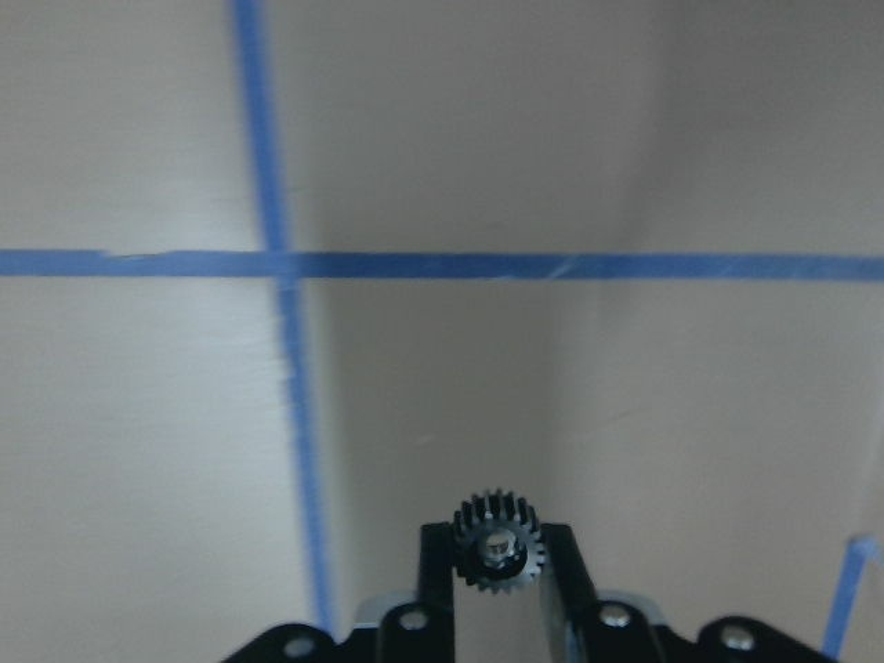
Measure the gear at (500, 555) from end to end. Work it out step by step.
Real span ≈ 2.2 cm
Edges: (493, 492), (504, 590)
Span in pixels = sqrt((504 - 493)^2 + (590 - 492)^2) = 99 px
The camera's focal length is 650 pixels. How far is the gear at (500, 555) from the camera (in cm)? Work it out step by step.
Depth = focal length * real span / span in pixels = 650 * 2.2 / 99 = 14.4 cm
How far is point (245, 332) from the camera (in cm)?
24.1
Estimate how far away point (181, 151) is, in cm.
21.7
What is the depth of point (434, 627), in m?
0.108
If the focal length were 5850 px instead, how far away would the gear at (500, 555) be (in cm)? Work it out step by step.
Depth = focal length * real span / span in pixels = 5850 * 2.2 / 99 = 130.0 cm
